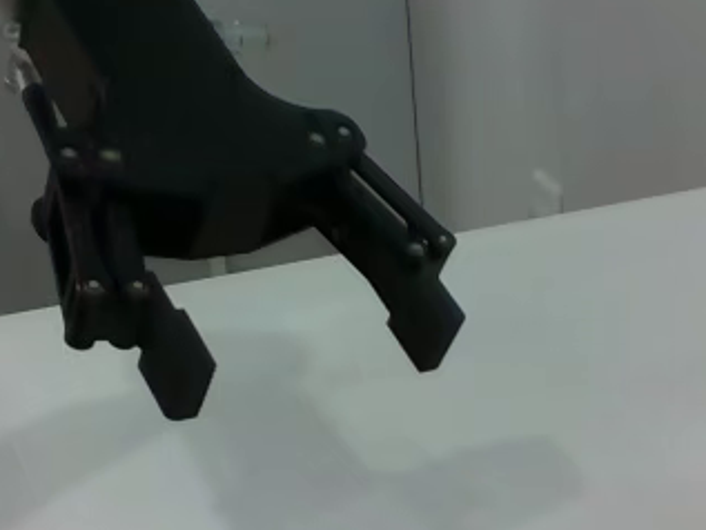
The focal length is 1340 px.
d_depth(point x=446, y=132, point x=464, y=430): 159.7 centimeters
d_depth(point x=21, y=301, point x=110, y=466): 163.4 centimeters
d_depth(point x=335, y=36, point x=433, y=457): 164.7 centimeters
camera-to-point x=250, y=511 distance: 53.7 centimeters
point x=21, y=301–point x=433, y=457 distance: 174.1 centimeters
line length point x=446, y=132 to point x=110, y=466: 165.4 centimeters
